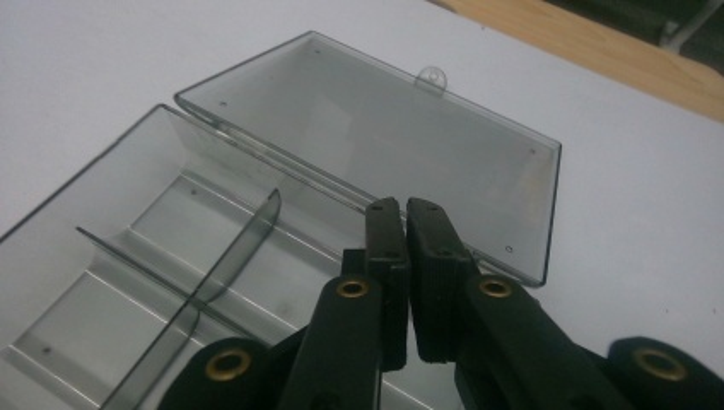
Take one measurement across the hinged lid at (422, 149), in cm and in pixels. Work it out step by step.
True span ≈ 21.4 cm
Edges: (237, 65), (553, 209)
Span in the image = √((553 - 237)² + (209 - 65)²) = 347 px
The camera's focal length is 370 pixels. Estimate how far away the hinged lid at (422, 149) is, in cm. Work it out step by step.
Distance from the camera = focal length · true span / span in the image = 370 · 21.4 / 347 = 22.8 cm
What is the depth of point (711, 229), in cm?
21.9
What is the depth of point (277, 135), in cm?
21.9
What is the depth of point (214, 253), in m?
0.181
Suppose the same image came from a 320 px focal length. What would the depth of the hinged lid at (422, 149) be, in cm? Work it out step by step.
Distance from the camera = focal length · true span / span in the image = 320 · 21.4 / 347 = 19.7 cm
